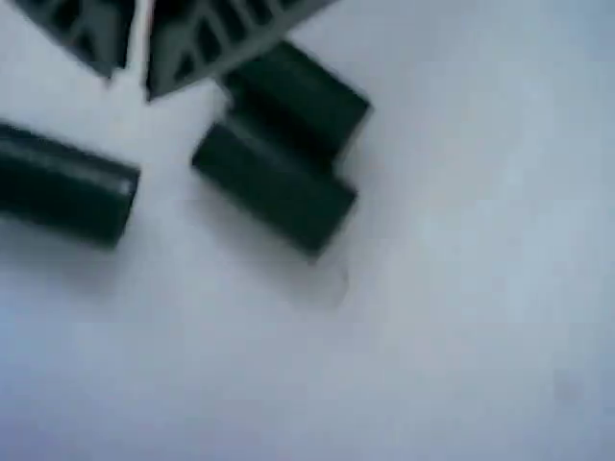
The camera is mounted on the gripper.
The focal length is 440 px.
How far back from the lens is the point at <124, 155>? I'd estimate 223 millimetres.
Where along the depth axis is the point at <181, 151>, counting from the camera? I'd say 223 millimetres.
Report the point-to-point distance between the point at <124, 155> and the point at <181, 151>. 29 millimetres or so.
